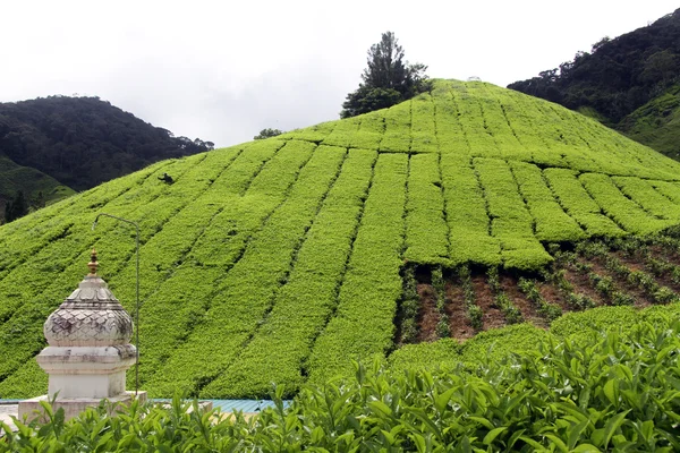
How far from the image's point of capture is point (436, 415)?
2883 millimetres

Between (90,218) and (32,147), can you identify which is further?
(32,147)

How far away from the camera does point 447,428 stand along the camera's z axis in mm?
2670

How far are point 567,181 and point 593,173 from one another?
191 centimetres

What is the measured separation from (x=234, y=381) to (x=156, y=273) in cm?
501

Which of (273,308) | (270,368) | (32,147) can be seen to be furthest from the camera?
(32,147)

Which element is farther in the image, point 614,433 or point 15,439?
point 15,439

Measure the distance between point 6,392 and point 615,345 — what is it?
11089mm

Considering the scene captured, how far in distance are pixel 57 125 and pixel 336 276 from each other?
2399 inches

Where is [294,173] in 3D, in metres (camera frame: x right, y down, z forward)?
(-1.72, -1.98, 20.66)

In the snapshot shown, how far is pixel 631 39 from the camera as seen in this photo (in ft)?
202

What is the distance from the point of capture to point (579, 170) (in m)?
22.5

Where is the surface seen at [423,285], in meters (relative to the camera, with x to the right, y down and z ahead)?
(2.06, 1.47, 13.59)

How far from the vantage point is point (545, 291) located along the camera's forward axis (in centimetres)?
1315

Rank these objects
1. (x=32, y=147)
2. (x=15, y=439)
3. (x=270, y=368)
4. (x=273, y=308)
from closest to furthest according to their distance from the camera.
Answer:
(x=15, y=439)
(x=270, y=368)
(x=273, y=308)
(x=32, y=147)

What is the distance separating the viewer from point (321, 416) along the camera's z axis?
307 cm

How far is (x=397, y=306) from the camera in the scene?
12727 mm

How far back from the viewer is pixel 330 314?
1247 centimetres

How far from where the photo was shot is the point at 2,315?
13.1 metres

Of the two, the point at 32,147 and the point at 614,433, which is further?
the point at 32,147

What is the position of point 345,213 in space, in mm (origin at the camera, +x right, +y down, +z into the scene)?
(159, -408, 17203)

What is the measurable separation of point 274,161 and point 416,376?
19165 millimetres

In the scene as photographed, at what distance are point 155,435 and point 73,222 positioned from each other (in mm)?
16625
